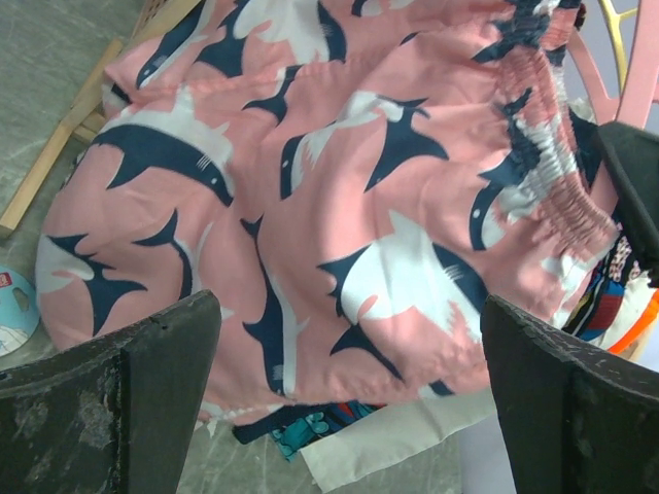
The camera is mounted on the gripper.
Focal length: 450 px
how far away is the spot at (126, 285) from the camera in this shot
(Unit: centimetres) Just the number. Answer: 38.3
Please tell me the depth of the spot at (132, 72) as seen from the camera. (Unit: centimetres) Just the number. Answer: 37.4
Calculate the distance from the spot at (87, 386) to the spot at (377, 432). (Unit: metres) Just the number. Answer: 0.526
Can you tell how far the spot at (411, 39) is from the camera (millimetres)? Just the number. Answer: 295
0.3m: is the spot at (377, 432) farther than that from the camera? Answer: Yes
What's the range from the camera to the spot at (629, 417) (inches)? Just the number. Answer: 2.4
